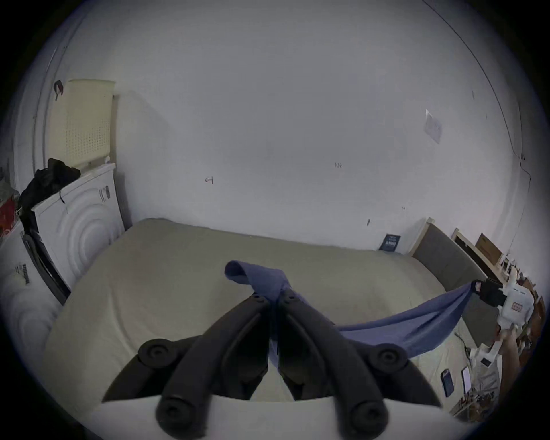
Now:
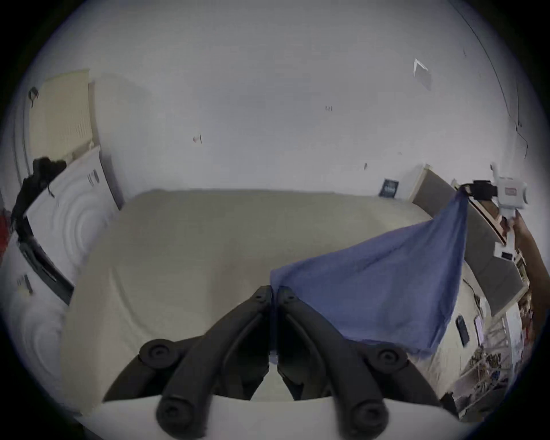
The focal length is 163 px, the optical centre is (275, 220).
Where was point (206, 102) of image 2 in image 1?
[223, 145]
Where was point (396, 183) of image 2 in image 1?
[397, 237]
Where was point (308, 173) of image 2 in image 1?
[311, 226]
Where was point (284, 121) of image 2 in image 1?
[294, 175]
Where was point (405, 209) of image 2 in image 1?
[404, 263]
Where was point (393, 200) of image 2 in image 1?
[394, 254]
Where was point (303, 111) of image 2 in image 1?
[313, 166]
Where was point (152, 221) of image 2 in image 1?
[156, 252]
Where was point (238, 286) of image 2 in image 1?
hidden
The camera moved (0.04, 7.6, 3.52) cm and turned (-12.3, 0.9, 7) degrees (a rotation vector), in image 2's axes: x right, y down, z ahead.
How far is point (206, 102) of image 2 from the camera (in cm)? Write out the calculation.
Same point in image 1: (223, 145)
Lens distortion: too large to triangulate
Depth ≈ 57.8 cm
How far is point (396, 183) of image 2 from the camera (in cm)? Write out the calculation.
Same point in image 1: (397, 237)
Lens distortion: too large to triangulate
Depth ≈ 98.4 cm
